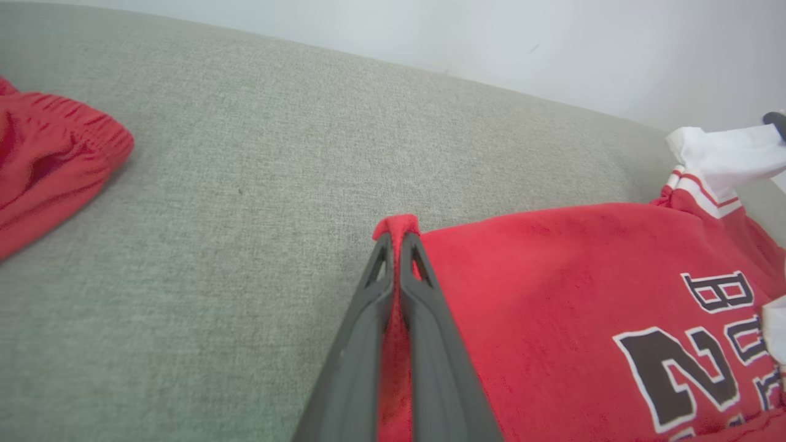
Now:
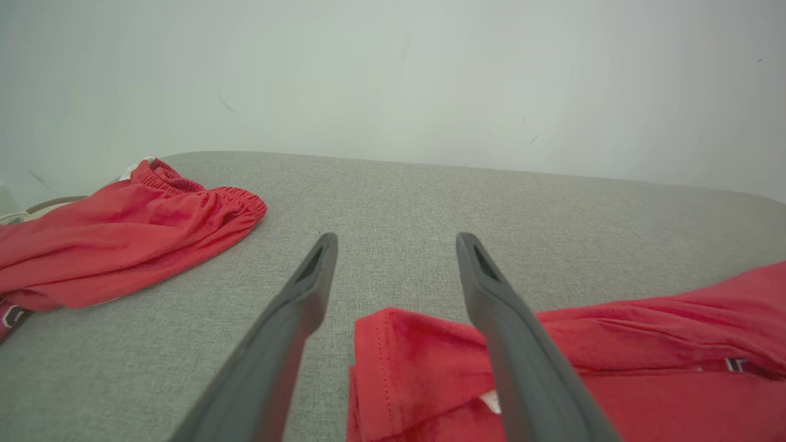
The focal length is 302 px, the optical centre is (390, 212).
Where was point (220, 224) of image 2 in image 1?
[27, 182]
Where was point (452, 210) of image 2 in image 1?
[453, 156]
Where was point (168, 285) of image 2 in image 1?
out of view
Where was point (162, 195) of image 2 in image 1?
out of view
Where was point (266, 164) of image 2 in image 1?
[147, 39]
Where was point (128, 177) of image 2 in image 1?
out of view
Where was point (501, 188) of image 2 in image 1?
[511, 123]
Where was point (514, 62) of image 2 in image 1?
out of view
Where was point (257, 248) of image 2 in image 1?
[116, 228]
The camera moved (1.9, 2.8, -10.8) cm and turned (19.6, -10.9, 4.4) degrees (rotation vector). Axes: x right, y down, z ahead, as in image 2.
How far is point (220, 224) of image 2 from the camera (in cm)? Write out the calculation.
Same point in image 1: (27, 182)
Lens distortion: too large to triangulate
Estimated depth ≈ 22.8 cm
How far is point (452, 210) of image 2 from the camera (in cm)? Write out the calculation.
Same point in image 1: (453, 156)
Lens distortion: small
Without the rotation = (453, 156) rotated by (-19.6, 10.9, -4.4) degrees = (515, 253)
Parallax in x = 515 − 452 = 63 px
Pixels from centre = 515 − 390 = 125 px
Depth = (focal length × move right − pixels from centre × move ahead) / parallax = (302 × 1.9 − 125 × (-10.8)) / 63 = (573.8 − (-1350)) / 63 = 1923.8 / 63 = 30.5 cm
